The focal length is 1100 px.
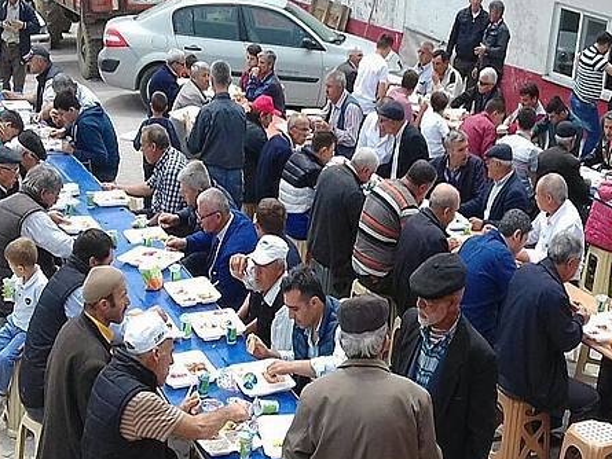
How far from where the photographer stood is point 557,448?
26.0 feet

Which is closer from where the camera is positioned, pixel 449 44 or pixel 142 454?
pixel 142 454

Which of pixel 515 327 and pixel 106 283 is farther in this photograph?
pixel 515 327

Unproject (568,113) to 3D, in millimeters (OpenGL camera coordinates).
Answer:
(3071, 1360, -12780)

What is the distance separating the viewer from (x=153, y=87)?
13.1 metres

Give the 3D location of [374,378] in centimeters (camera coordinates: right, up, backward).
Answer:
(30, -65, -478)

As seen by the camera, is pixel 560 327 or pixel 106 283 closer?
pixel 106 283

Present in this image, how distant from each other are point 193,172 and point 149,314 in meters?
3.28

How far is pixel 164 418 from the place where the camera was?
18.1 feet

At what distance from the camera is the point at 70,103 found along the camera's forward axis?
11328mm

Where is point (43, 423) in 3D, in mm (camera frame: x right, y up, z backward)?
(-1509, -1120, -6409)

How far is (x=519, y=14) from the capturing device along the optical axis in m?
16.5

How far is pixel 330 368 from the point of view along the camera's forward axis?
252 inches

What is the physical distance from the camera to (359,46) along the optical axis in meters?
17.0

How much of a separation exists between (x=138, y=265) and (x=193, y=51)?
836 centimetres

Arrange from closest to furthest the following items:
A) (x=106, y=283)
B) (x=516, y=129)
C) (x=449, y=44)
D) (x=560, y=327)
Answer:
(x=106, y=283) < (x=560, y=327) < (x=516, y=129) < (x=449, y=44)

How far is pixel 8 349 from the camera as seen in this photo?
7709 millimetres

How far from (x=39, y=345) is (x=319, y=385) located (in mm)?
2683

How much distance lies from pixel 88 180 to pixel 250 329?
3.80 metres

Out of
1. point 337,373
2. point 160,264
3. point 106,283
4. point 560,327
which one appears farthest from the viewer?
point 160,264

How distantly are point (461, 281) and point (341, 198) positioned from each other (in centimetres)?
364

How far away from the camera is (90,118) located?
36.9 feet

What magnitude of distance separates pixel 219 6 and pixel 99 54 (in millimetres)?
2031
